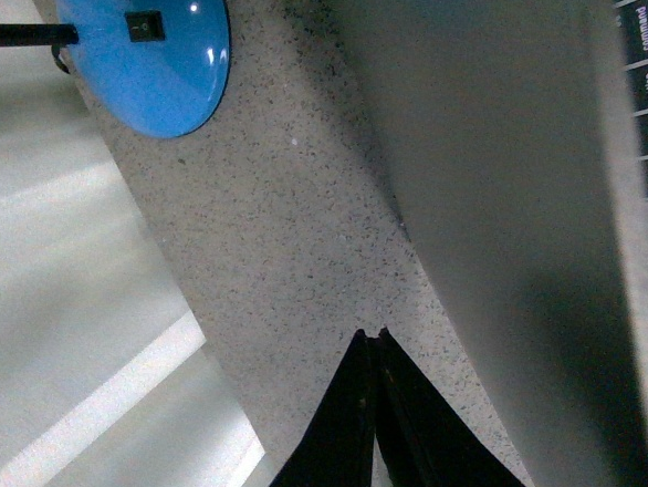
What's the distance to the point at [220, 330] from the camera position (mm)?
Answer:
392 mm
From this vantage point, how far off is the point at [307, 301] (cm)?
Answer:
32.3 cm
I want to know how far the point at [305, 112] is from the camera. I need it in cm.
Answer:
25.8 cm
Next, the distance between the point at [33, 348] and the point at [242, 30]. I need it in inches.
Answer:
10.3 in
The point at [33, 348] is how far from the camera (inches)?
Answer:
12.3 in
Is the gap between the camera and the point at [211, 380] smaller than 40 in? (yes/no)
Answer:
yes
